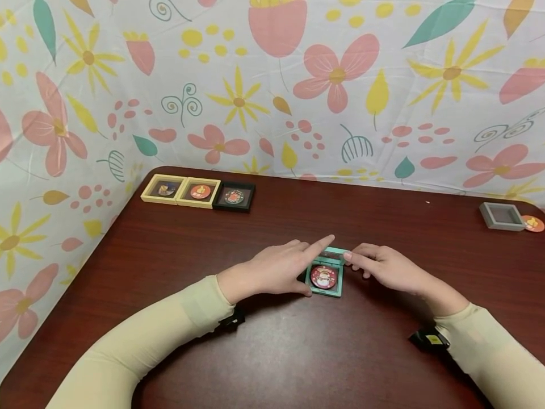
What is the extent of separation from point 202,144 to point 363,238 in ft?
1.491

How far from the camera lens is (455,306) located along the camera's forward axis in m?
0.402

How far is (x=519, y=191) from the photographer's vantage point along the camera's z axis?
0.645 metres

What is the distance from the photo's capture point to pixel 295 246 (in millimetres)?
487

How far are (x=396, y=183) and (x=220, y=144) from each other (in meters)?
0.446

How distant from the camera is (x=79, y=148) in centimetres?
45.2

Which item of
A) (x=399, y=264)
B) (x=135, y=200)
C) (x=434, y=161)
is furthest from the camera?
(x=135, y=200)

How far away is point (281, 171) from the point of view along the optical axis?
27.77 inches

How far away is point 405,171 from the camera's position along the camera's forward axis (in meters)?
0.624

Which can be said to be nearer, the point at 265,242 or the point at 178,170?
the point at 265,242

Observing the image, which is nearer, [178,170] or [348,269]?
[348,269]

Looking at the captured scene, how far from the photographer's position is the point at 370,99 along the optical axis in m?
0.496

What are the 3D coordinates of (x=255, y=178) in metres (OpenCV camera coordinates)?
(-0.046, -0.079, 0.745)

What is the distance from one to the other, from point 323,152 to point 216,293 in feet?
1.354

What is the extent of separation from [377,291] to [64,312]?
22.92 inches

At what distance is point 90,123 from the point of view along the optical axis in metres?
0.492

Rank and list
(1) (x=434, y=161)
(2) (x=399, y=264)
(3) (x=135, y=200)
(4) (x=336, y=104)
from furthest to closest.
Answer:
(3) (x=135, y=200), (1) (x=434, y=161), (4) (x=336, y=104), (2) (x=399, y=264)

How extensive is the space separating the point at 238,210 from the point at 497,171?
58.9 centimetres

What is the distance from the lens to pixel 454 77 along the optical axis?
16.53 inches

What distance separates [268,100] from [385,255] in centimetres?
38.6

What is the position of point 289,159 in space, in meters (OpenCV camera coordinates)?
(0.041, -0.123, 0.665)

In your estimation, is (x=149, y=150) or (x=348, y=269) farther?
(x=149, y=150)

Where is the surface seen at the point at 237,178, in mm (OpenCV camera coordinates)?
(-96, -79, 739)
